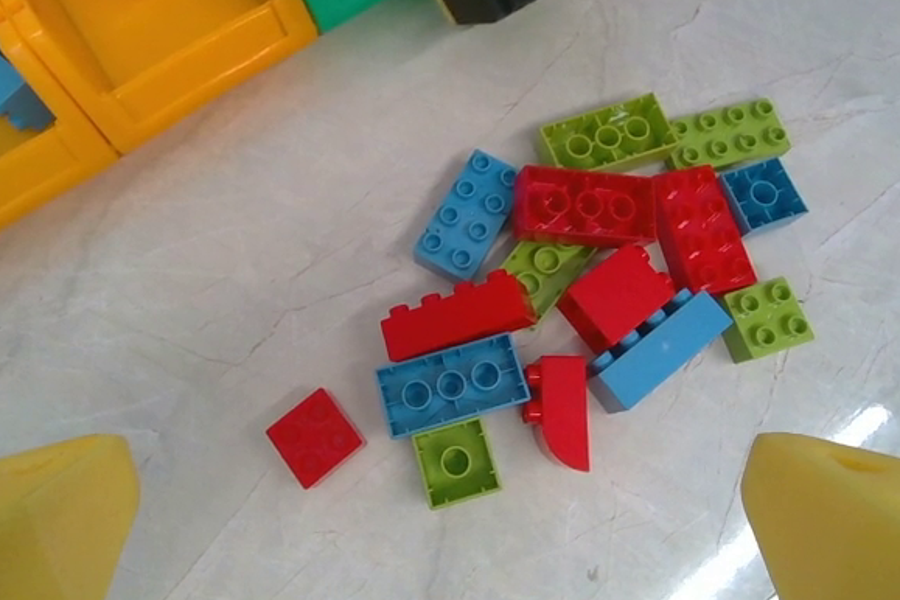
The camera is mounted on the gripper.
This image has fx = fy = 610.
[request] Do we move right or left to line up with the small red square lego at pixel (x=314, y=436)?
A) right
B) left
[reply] B) left
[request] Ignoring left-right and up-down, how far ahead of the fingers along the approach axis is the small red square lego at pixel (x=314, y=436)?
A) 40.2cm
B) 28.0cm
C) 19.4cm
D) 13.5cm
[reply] D) 13.5cm
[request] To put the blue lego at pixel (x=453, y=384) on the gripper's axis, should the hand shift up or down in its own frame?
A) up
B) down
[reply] B) down
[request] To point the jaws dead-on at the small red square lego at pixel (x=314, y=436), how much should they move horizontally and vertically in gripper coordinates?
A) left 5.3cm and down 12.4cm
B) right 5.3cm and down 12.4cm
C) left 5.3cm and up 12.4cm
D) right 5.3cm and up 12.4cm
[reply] A) left 5.3cm and down 12.4cm
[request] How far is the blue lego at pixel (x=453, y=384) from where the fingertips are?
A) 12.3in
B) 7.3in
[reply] B) 7.3in
